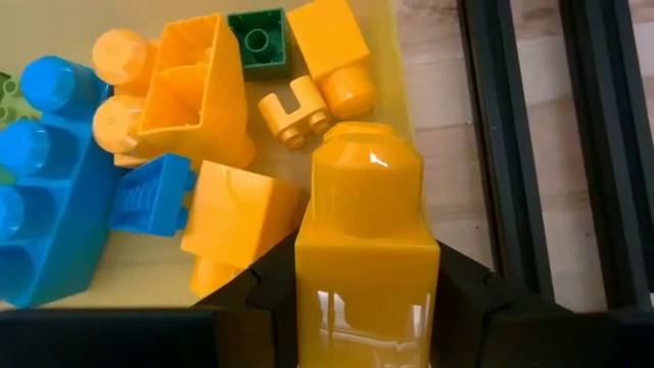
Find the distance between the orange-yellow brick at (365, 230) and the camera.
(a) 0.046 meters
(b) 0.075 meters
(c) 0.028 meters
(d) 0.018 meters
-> (b) 0.075 meters
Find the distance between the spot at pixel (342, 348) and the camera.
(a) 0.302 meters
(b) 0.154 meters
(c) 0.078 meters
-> (c) 0.078 meters
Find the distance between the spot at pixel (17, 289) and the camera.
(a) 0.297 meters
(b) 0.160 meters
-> (b) 0.160 meters
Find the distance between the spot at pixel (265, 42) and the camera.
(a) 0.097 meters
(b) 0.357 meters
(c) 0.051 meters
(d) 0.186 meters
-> (d) 0.186 meters
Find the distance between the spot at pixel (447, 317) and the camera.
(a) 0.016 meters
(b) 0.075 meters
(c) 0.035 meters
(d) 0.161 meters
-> (b) 0.075 meters
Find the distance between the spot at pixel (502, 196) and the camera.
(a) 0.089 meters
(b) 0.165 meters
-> (b) 0.165 meters
